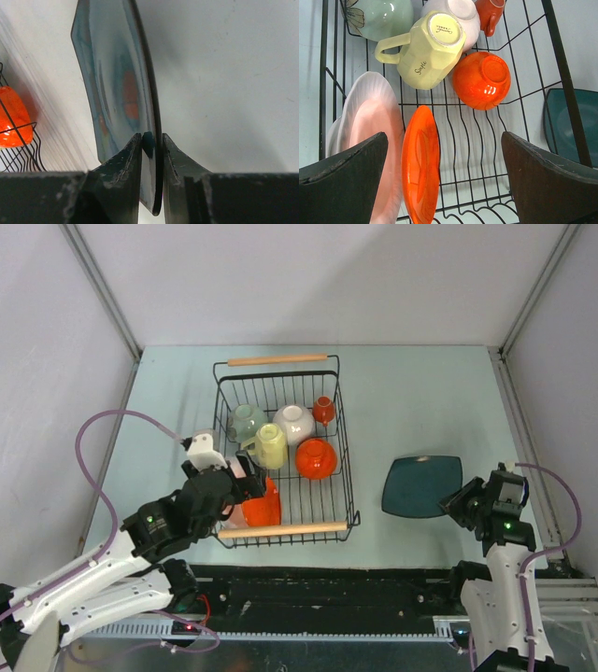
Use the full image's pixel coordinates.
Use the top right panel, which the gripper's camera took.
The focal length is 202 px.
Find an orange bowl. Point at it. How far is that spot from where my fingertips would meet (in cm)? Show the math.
Where the fingertips would meet: at (442, 136), depth ~ 14.9 cm
Orange bowl: at (481, 80), depth ~ 32.8 cm
Ahead = object depth - fingertip depth = 32.8 - 14.9 = 17.9 cm
Right of the fingertips ~ 6.1 cm
Down from the fingertips ~ -7.0 cm
Distance = sqrt(ahead**2 + right**2 + down**2) = sqrt(17.9**2 + 6.1**2 + (-7.0)**2) = 20.2 cm
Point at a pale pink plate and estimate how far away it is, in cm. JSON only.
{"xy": [370, 126], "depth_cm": 25.0}
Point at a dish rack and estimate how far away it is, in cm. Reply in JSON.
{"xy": [569, 93], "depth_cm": 28.3}
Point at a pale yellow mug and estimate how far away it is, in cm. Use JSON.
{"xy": [431, 51], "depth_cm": 24.5}
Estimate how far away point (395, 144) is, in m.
0.278
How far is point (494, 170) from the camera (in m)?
0.380
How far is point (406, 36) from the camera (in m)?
0.257
